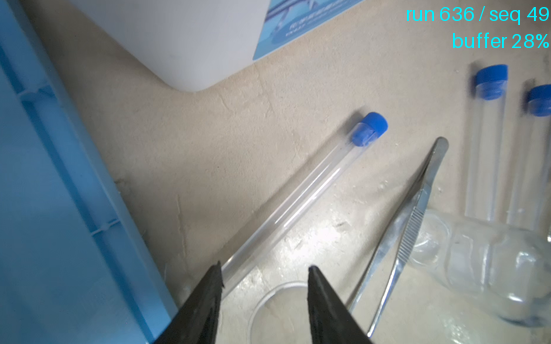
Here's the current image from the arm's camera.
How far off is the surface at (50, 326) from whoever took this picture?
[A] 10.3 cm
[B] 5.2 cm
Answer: [A] 10.3 cm
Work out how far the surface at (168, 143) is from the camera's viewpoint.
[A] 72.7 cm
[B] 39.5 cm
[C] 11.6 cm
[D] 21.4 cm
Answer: [C] 11.6 cm
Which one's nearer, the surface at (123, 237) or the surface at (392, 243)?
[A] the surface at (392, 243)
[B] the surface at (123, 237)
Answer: [B] the surface at (123, 237)
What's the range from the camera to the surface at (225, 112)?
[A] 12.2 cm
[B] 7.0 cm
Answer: [A] 12.2 cm
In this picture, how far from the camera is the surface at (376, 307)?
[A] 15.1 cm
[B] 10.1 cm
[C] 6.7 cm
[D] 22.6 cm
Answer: [A] 15.1 cm
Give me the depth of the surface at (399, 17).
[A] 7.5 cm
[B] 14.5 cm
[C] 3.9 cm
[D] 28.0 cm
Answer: [B] 14.5 cm
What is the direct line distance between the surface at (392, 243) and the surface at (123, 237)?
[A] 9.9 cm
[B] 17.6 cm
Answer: [B] 17.6 cm
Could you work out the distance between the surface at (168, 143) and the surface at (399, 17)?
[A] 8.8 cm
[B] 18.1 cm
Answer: [B] 18.1 cm
